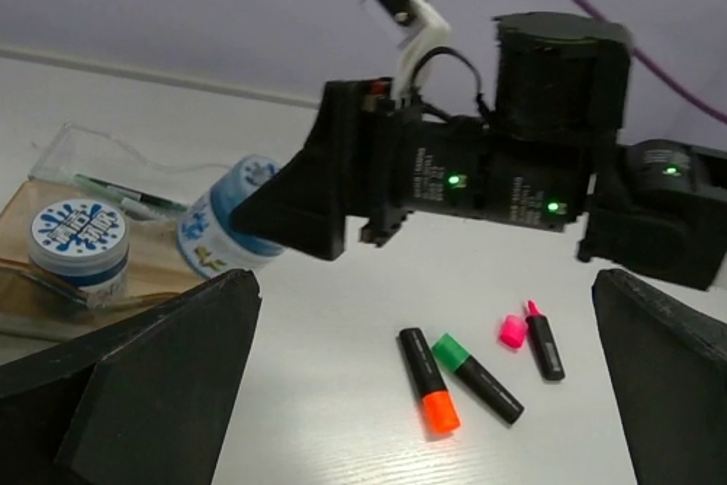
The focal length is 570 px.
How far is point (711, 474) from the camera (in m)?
0.09
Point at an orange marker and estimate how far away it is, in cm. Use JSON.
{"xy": [440, 416], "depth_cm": 49.2}
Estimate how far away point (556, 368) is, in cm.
59.1
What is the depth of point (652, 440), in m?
0.11
